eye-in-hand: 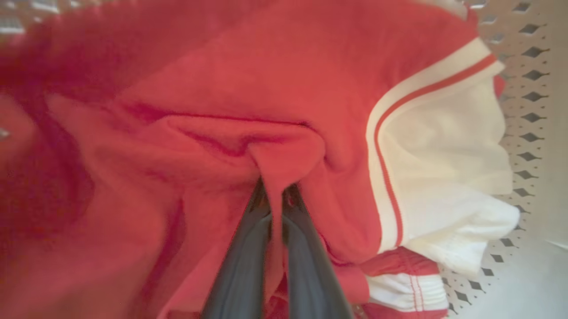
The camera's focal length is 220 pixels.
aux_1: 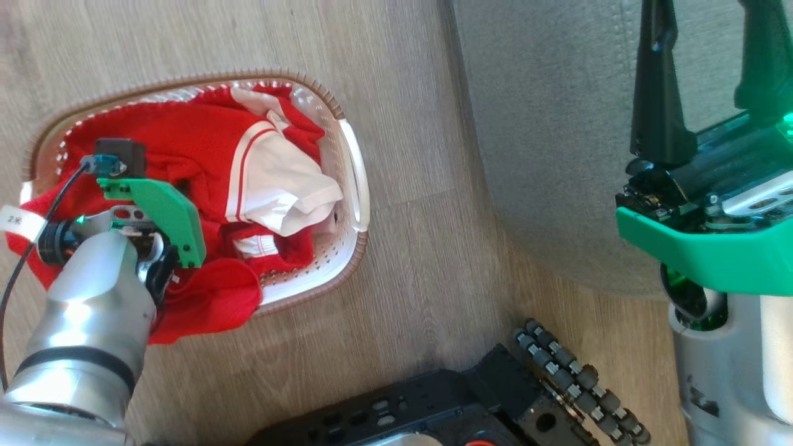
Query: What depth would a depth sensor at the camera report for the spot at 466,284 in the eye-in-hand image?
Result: approximately 14.6 centimetres
